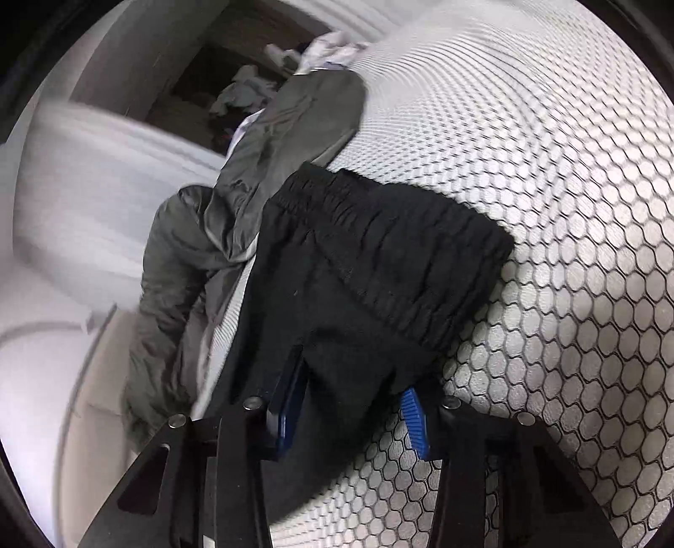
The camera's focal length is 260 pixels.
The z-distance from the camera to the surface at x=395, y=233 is 113 millimeters.
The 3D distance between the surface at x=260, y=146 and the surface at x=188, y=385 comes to 835 millimeters.
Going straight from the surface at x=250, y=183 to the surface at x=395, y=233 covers 710 millimeters.
